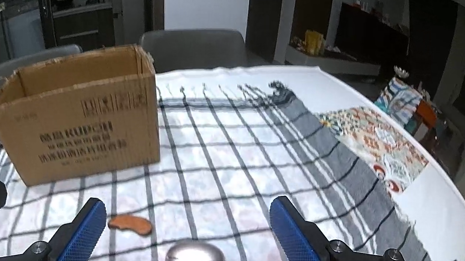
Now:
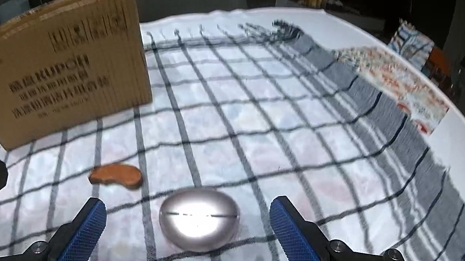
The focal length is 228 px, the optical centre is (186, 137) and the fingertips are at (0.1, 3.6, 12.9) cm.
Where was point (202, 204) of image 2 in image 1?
[197, 253]
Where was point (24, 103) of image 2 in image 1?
[51, 152]
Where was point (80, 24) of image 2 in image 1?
[108, 97]
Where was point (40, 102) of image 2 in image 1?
[65, 153]
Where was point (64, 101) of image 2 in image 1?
[87, 155]
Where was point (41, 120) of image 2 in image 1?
[64, 167]
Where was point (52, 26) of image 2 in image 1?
[85, 96]
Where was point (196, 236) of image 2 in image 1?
out of view
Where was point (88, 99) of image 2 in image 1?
[107, 156]
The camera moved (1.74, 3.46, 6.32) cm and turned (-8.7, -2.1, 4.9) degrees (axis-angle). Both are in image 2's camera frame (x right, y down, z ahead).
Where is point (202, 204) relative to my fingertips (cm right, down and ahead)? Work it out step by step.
In image 1: (197, 253)
Lens distortion: too large to triangulate
Depth by eye ≈ 16.6 cm
Right of the camera ≈ 1.2 cm
Down from the camera ≈ 5.1 cm
Offset = (right, down, depth) - fingertips = (1.2, 5.1, 16.6) - (0.1, 3.6, 12.9) = (1.1, 1.5, 3.7) cm
Is that point where the fingertips would close? no
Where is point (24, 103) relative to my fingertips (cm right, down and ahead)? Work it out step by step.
In image 1: (51, 152)
Lens distortion: too large to triangulate
Depth by eye ≈ 22.0 cm
Right of the camera ≈ -19.5 cm
Down from the camera ≈ -4.1 cm
Offset = (right, down, depth) - fingertips = (-19.5, -4.1, 22.0) - (0.1, 3.6, 12.9) = (-19.6, -7.7, 9.1) cm
Is that point where the fingertips would close? no
